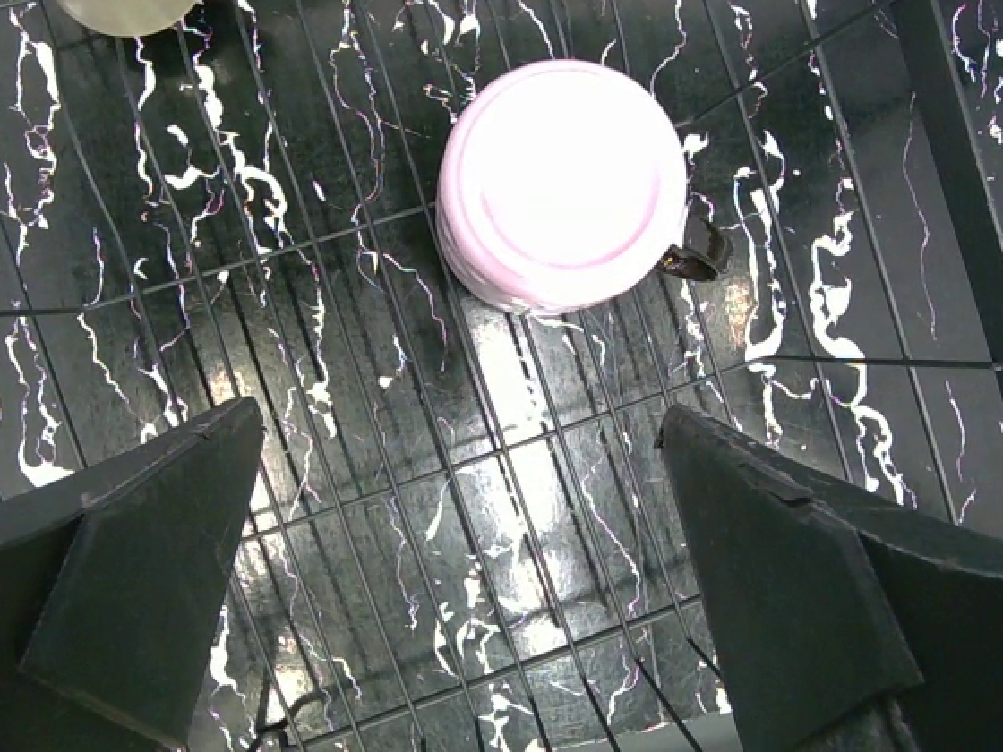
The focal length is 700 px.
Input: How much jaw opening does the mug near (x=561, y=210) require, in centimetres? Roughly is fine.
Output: 8
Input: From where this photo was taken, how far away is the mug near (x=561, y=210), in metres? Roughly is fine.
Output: 0.23
